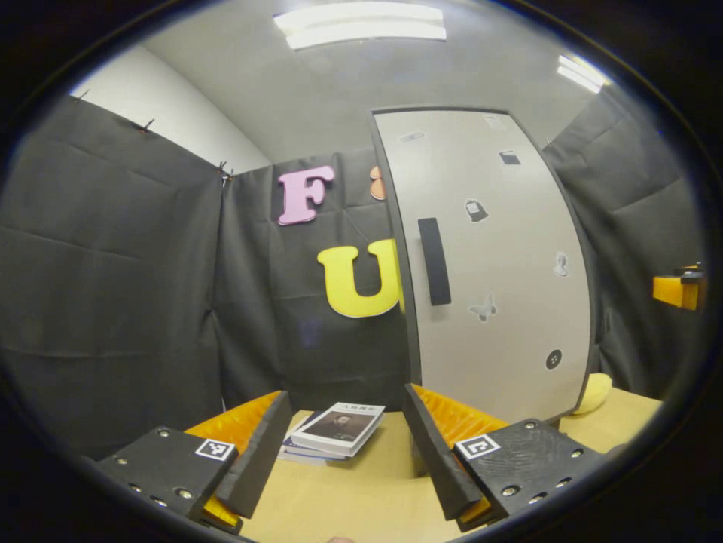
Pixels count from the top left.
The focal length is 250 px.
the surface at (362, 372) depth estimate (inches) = 33.7
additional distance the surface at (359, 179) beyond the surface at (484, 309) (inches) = 29.5
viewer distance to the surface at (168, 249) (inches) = 29.1
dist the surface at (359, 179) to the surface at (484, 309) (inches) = 38.2
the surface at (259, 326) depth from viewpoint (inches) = 35.9
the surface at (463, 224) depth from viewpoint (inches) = 15.0
